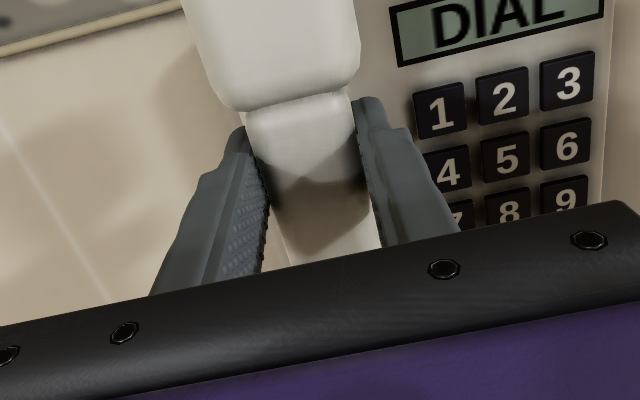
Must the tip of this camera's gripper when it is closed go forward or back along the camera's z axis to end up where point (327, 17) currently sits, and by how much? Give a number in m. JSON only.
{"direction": "back", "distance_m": 0.053}

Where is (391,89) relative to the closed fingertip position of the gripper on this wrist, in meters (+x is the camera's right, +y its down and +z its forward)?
(0.039, -0.031, 0.046)

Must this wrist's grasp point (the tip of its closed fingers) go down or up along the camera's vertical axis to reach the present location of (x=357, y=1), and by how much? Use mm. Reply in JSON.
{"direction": "up", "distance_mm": 66}

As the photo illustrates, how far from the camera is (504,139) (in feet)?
0.79

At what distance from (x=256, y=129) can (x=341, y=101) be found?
0.093ft

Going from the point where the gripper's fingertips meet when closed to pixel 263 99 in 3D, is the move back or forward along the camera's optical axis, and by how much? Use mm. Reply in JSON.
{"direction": "back", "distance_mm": 41}

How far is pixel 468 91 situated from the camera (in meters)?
0.23

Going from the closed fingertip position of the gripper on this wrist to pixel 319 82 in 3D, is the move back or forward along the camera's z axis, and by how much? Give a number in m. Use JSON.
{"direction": "back", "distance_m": 0.044}

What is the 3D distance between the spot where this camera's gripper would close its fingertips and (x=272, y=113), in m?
0.04

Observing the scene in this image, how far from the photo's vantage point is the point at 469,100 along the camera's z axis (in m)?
0.23

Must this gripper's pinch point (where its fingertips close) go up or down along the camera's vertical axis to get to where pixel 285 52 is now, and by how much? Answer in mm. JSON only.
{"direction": "up", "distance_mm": 19}

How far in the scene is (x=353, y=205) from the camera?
0.16 m

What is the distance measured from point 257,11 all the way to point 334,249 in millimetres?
85

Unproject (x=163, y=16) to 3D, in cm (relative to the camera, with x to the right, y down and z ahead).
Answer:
(-8.3, -9.8, 24.8)

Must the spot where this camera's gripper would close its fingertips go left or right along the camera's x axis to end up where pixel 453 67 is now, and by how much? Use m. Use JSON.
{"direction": "right", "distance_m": 0.068}

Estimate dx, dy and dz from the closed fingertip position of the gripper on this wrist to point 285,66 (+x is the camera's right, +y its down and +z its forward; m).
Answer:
(-0.006, -0.015, -0.048)

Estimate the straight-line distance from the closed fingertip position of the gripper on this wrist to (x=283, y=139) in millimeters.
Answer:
36

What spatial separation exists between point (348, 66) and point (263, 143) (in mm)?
36

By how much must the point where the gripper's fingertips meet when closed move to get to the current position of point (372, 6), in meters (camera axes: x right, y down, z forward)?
(0.027, -0.064, 0.027)

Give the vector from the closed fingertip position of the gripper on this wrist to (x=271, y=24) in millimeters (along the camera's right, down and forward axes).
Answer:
(-10, -25, -54)
